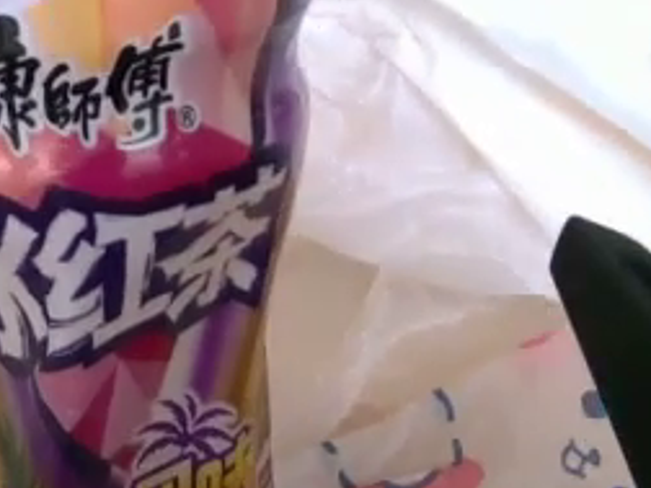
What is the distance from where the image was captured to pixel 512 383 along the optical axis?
0.711 feet

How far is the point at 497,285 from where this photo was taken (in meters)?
0.204

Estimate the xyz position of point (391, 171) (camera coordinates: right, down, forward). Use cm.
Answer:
(1.4, -1.6, 19.6)

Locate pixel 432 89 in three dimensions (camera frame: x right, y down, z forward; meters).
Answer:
(0.022, -0.034, 0.193)

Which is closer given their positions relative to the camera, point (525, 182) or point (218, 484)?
point (218, 484)

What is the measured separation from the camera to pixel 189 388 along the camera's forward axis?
11.5 centimetres

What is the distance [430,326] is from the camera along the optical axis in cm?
21.3

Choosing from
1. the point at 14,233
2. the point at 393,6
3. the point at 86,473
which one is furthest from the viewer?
the point at 393,6

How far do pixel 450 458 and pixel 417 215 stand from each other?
2.57 inches

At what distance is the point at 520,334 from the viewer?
0.700 ft

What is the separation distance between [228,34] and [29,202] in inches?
1.13

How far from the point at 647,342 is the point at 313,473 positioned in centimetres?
12.8

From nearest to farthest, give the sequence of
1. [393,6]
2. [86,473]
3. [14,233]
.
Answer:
[14,233] → [86,473] → [393,6]

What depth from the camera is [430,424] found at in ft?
0.725

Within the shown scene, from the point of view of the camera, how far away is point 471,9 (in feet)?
0.626

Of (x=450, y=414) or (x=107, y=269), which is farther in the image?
(x=450, y=414)

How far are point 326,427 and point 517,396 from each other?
0.047 metres

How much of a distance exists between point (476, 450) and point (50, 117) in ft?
0.533

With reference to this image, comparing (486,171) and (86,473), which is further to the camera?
(486,171)

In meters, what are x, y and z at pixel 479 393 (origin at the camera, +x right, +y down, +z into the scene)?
(0.037, 0.037, 0.219)

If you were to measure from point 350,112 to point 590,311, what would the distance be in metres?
0.087

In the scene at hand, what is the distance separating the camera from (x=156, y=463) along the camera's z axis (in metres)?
0.118

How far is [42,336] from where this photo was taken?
0.332 ft
